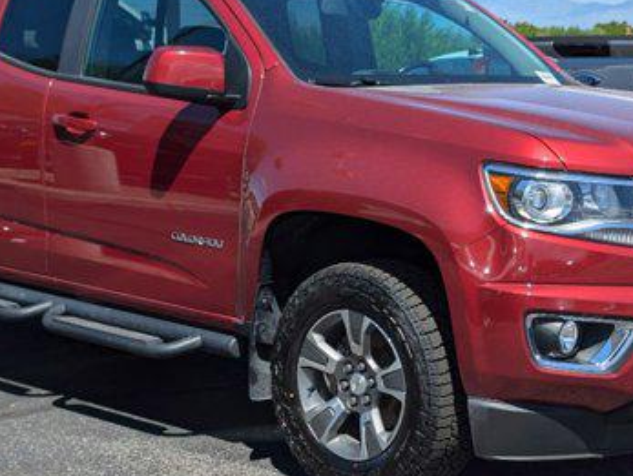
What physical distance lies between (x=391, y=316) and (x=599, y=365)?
711 millimetres

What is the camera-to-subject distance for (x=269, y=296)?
549cm

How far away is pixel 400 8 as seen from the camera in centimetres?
632

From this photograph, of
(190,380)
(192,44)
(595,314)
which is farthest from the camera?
(190,380)

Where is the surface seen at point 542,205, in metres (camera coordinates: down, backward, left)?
(-0.10, -4.66, -0.70)

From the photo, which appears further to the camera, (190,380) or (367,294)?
(190,380)

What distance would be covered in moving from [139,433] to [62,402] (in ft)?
2.20

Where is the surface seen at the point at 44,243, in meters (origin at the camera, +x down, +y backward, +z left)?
(0.02, -6.32, 1.14)

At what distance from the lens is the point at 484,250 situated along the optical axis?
4665 millimetres

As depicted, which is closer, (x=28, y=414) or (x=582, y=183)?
(x=582, y=183)

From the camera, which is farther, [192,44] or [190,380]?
[190,380]

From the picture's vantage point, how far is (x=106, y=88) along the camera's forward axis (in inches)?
238

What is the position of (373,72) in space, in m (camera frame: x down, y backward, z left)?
(-0.63, -5.74, -0.21)

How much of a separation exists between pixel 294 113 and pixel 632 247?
1322mm

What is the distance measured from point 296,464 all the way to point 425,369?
1.01m

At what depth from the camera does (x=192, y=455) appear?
5.75 m

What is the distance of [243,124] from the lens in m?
5.46

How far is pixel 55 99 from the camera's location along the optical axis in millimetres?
6185

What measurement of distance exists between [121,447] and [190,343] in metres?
0.54

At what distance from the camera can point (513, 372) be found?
465cm

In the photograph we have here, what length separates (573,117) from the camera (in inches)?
196

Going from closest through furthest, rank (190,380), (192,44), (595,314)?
(595,314) < (192,44) < (190,380)

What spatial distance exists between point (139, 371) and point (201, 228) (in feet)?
6.22
